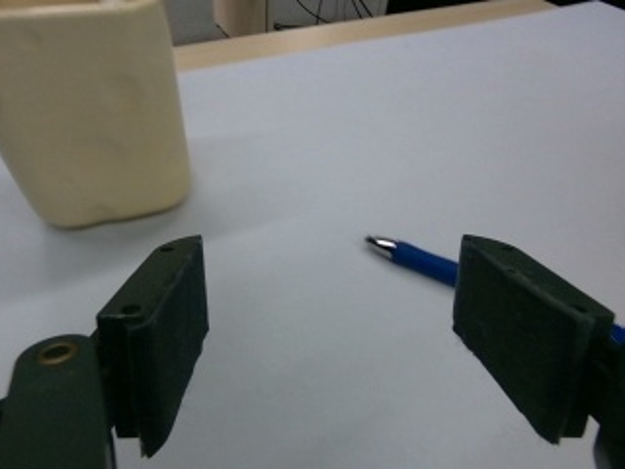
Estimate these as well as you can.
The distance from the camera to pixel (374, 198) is 26.7 cm.
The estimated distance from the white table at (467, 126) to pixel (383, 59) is 11.5 cm.
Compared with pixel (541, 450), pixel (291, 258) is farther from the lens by 5.7 cm.
